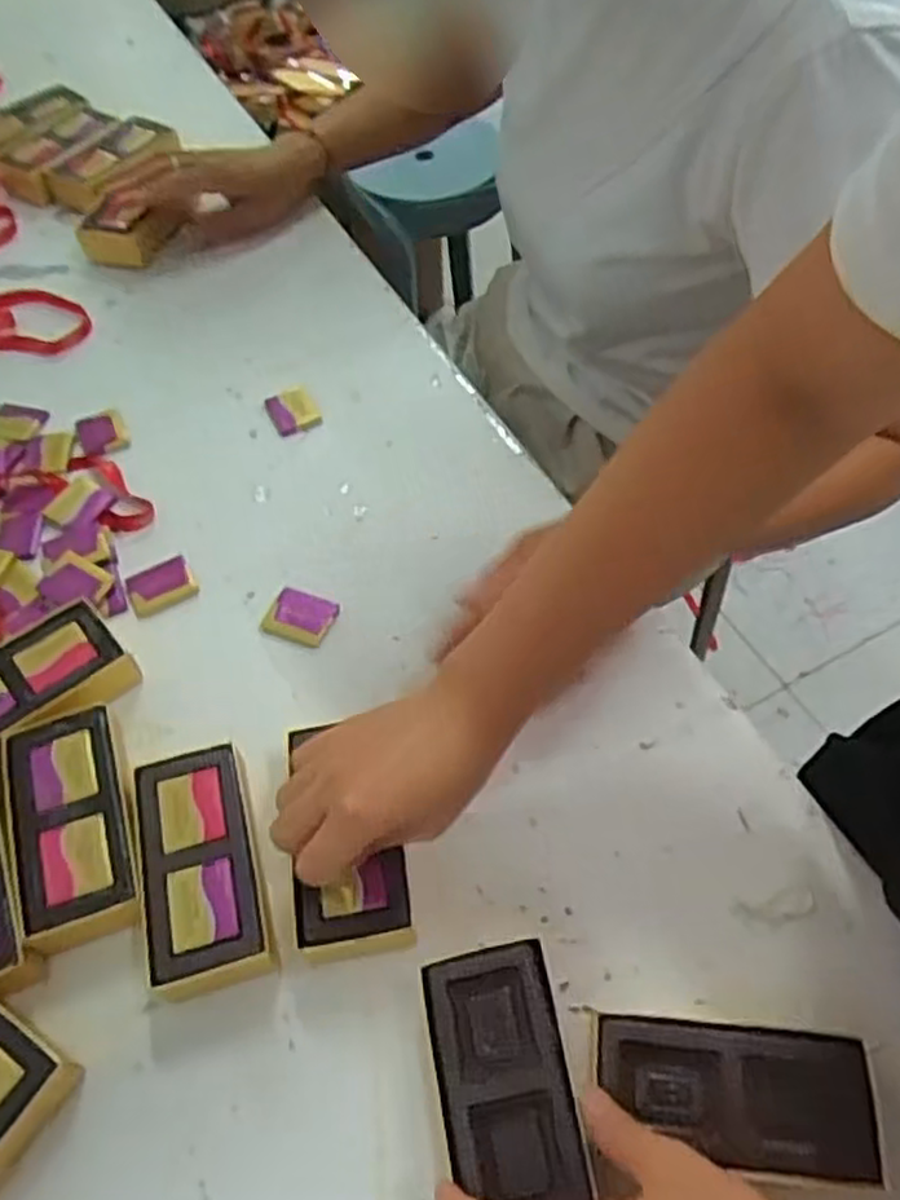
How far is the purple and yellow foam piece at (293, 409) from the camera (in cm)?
64.5
